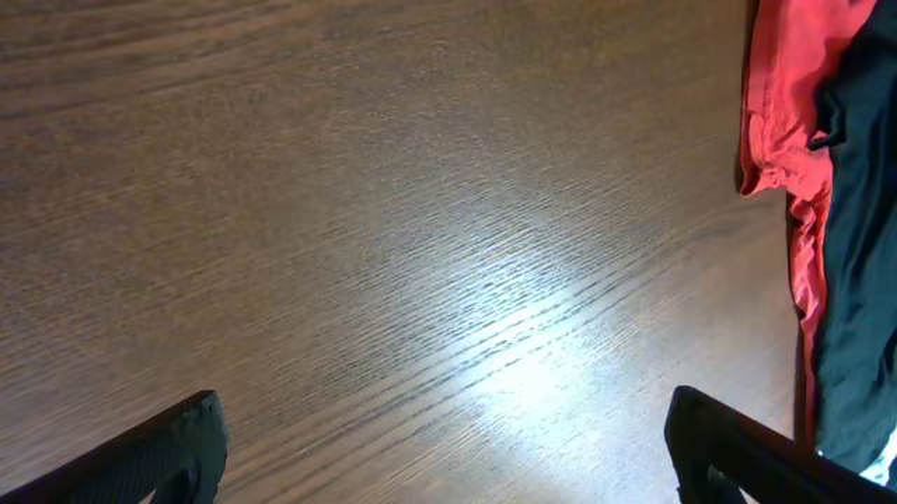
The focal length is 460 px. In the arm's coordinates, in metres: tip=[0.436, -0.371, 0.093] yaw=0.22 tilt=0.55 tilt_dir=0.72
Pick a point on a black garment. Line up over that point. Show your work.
Black garment: pixel (858, 98)
Where the gripper would land: (329, 292)
Gap right in the image ≈ 0.310 m
Gap up in the image ≈ 0.093 m
Image right, in the arm's axes = (cos(yaw), sin(yaw)) = (cos(0.22), sin(0.22)) = (0.976, 0.218)
Image up, in the arm's axes = (-sin(yaw), cos(yaw)) = (-0.218, 0.976)
Move = gap right × image right + gap up × image up = 0.310 × (0.976, 0.218) + 0.093 × (-0.218, 0.976) = (0.282, 0.158) m
Target = tip + move = (0.436, -0.371) + (0.282, 0.158) = (0.718, -0.213) m
Length of the move = √(0.282² + 0.158²) = 0.323 m
Already lined up (within 0.02 m)? 0.323 ≥ 0.02, so no
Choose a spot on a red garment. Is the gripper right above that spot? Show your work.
Red garment: pixel (805, 28)
Where the gripper would land: (329, 292)
Gap right in the image ≈ 0.271 m
Gap up in the image ≈ 0.130 m
Image right, in the arm's axes = (cos(yaw), sin(yaw)) = (cos(0.22), sin(0.22)) = (0.976, 0.218)
Image up, in the arm's axes = (-sin(yaw), cos(yaw)) = (-0.218, 0.976)
Move = gap right × image right + gap up × image up = 0.271 × (0.976, 0.218) + 0.130 × (-0.218, 0.976) = (0.236, 0.186) m
Target = tip + move = (0.436, -0.371) + (0.236, 0.186) = (0.672, -0.185) m
Length of the move = √(0.236² + 0.186²) = 0.300 m
Lined up (within 0.02 m)? 0.300 ≥ 0.02, so no
